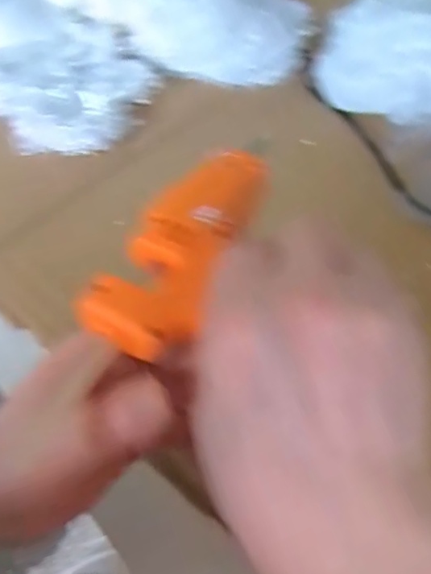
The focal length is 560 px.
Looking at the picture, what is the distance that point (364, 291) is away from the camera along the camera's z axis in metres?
0.180

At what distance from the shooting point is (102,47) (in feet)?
1.851

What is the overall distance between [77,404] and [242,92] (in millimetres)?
390

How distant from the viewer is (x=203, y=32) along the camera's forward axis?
20.85 inches

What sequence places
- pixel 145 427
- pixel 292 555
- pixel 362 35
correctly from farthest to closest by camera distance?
pixel 362 35 > pixel 145 427 > pixel 292 555

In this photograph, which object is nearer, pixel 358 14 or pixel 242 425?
pixel 242 425

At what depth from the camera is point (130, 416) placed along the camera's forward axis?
20.5 centimetres

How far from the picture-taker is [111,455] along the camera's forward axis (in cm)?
21.1

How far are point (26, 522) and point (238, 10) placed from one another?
0.434 metres

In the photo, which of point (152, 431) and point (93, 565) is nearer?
point (152, 431)

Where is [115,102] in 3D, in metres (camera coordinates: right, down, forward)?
(-0.086, -0.160, 0.485)

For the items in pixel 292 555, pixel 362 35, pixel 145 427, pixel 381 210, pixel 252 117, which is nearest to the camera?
pixel 292 555

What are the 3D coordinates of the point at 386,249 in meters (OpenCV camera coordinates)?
(0.113, -0.025, 0.368)

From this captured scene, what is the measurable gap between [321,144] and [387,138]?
0.195ft

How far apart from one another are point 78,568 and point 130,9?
0.550 metres

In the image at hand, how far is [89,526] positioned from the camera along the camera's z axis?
1.689 feet

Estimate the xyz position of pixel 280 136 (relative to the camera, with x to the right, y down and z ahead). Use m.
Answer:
(0.056, -0.128, 0.471)

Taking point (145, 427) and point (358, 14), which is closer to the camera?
point (145, 427)

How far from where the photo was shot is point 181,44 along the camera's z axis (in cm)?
55.6

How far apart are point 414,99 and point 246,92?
0.517 ft

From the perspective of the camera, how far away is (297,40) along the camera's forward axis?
0.515m

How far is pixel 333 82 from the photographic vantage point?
46.3cm

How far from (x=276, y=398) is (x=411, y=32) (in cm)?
37.5
